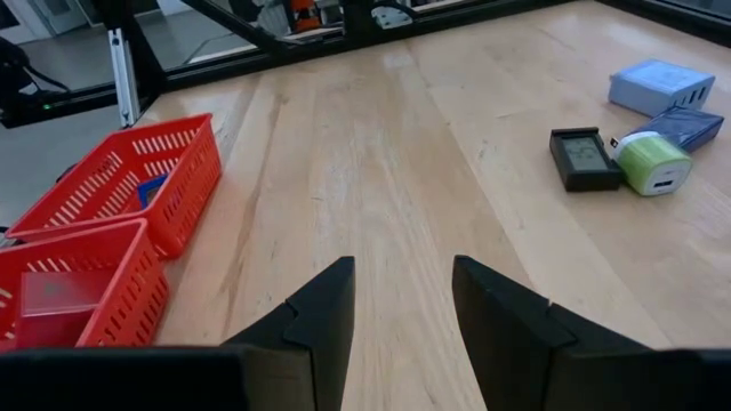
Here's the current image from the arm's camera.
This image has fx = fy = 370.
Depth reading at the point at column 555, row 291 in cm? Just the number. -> 20.8
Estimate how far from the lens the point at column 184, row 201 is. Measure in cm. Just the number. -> 29.5
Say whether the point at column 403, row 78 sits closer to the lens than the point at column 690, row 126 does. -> No
